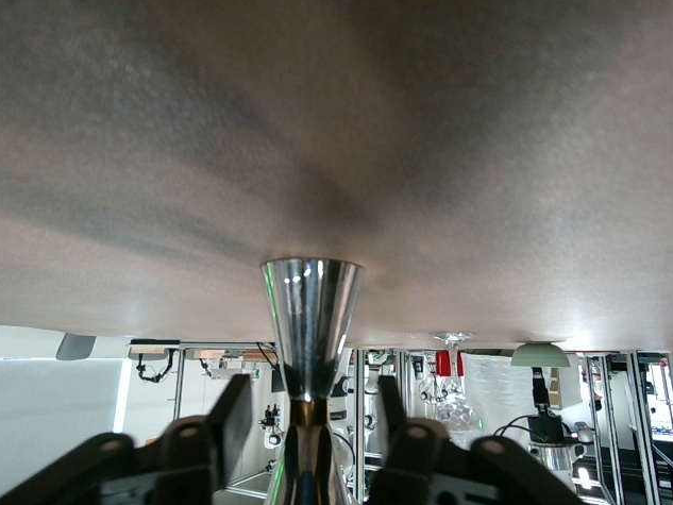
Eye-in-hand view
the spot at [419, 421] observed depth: 120 mm
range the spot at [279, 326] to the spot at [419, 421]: 58 mm
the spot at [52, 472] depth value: 97 mm
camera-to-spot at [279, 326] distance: 149 mm
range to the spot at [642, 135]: 61 mm
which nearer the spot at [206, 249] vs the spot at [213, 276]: the spot at [206, 249]
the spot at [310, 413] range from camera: 142 mm
